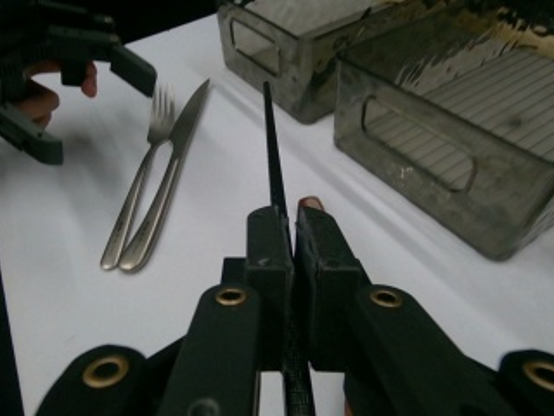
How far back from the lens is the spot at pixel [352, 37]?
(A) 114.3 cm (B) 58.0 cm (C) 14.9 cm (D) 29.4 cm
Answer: (D)
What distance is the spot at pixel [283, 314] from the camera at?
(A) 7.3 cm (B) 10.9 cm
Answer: (A)
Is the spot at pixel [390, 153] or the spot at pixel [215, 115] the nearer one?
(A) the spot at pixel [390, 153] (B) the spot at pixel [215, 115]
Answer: (A)
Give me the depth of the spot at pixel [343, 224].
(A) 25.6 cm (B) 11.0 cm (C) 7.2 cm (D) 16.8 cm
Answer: (A)
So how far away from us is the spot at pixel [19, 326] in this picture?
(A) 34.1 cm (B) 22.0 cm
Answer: (B)
